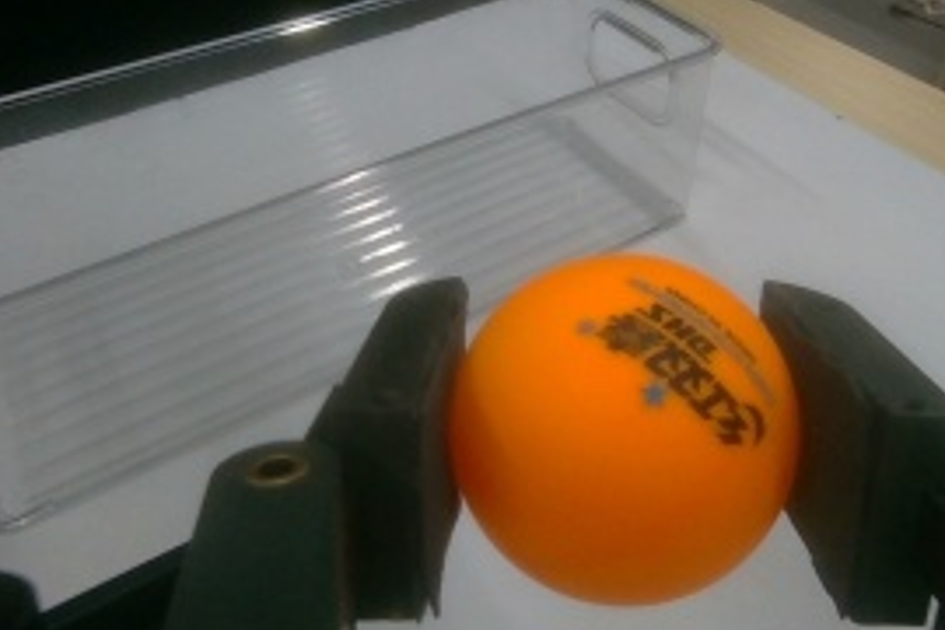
The orange ball has a width of 0.03 m.
The orange ball appears at a camera distance of 0.07 m.
